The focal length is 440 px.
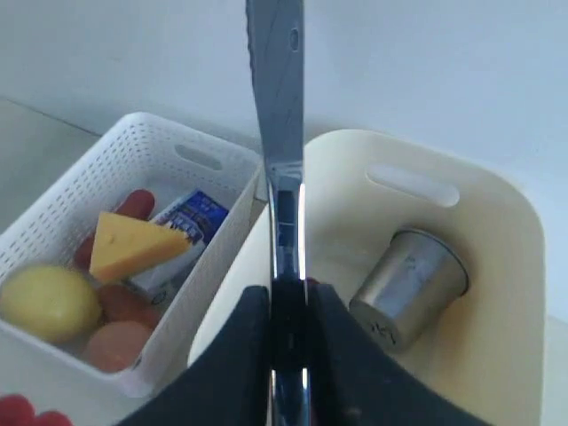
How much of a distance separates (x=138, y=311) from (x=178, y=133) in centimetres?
16.9

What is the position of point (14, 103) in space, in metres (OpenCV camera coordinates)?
(-0.338, -0.117, 0.558)

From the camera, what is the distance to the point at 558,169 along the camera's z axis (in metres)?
0.304

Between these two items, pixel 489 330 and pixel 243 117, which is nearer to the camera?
pixel 489 330

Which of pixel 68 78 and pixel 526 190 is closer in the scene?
pixel 526 190

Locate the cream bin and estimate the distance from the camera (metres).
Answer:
[507,257], 0.316 metres

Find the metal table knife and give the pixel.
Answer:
[276,98]

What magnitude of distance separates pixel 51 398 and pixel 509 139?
1.290ft

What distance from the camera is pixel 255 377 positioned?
78mm

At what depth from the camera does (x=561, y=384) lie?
1.213ft

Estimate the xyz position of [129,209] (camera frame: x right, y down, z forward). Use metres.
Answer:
(-0.148, 0.013, 0.425)

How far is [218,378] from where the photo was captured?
0.074 metres

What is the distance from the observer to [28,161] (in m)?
0.499

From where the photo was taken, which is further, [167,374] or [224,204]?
[224,204]

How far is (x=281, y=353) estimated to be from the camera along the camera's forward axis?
4.04 inches

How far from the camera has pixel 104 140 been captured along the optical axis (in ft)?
1.320

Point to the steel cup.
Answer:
[409,282]

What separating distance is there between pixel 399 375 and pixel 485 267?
1.005 feet

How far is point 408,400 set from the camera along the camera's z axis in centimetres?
6.6

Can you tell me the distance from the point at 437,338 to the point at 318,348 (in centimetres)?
32.2
